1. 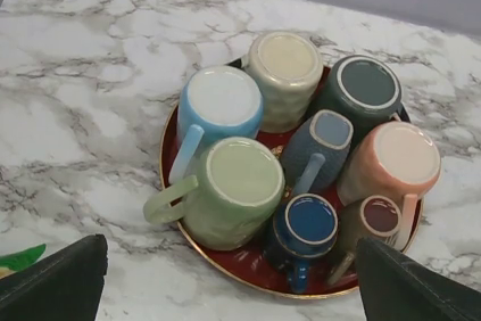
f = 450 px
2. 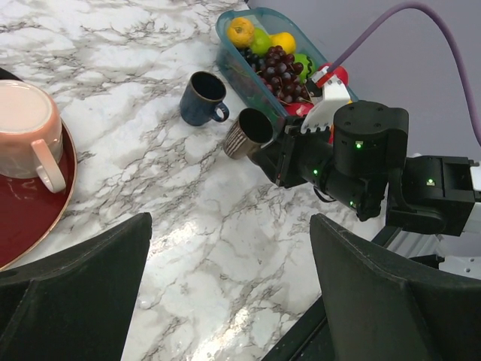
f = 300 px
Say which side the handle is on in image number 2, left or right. left
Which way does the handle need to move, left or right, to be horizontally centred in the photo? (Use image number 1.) right
